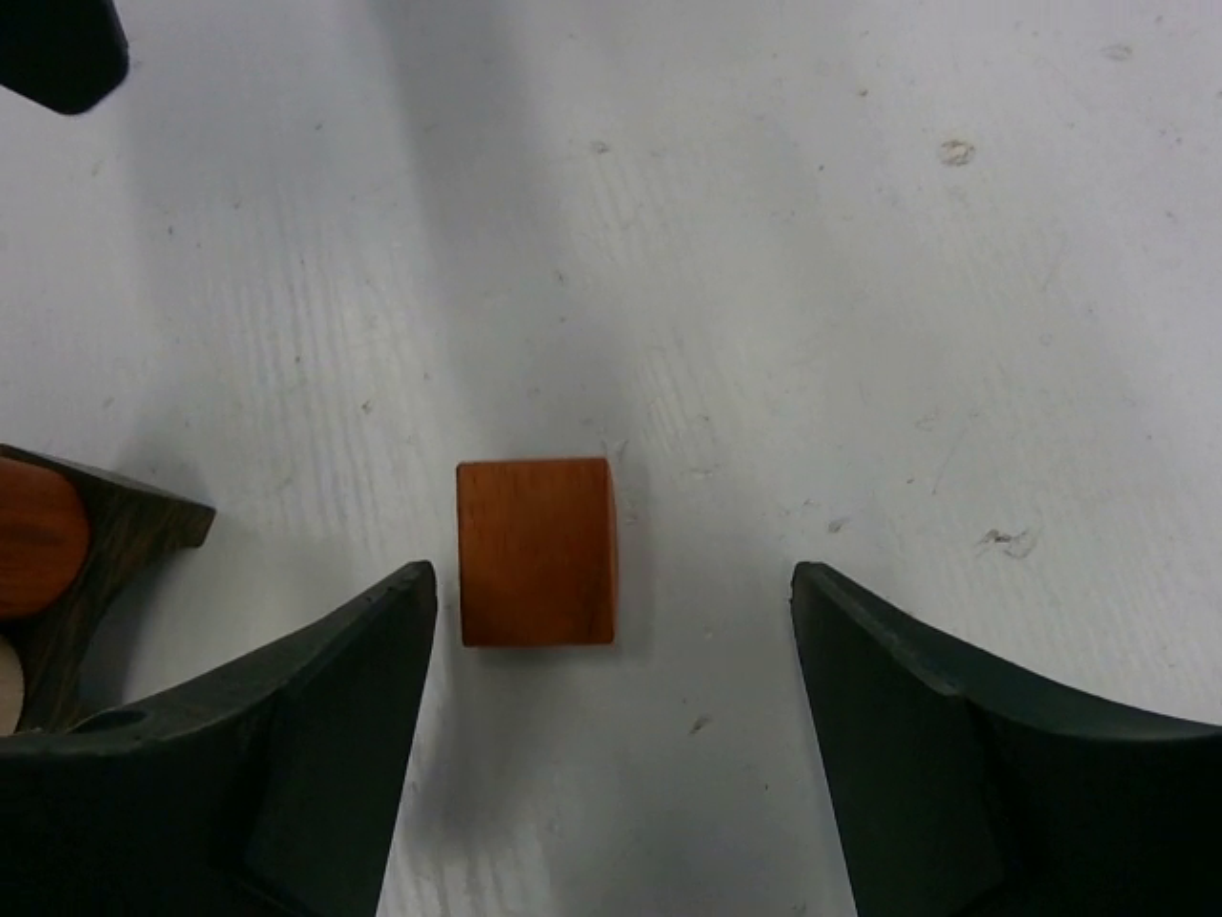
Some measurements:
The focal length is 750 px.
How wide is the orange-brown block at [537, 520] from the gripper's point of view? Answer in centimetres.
2.9 centimetres wide.
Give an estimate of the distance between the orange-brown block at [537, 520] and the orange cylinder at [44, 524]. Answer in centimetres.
Looks like 8.5 centimetres.
